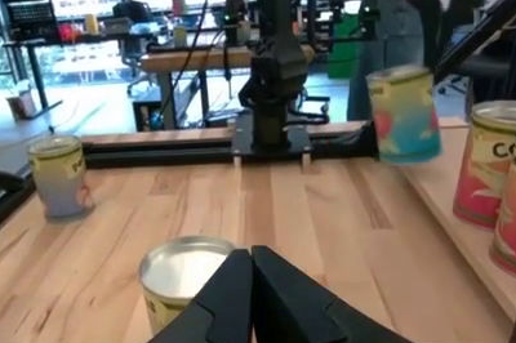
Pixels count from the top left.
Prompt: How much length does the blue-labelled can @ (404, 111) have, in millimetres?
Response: 106

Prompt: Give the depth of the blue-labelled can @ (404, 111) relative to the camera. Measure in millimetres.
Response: 443

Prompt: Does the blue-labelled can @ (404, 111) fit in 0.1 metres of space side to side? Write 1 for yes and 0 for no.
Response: 1

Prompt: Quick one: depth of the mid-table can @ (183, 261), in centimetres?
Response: 27.4

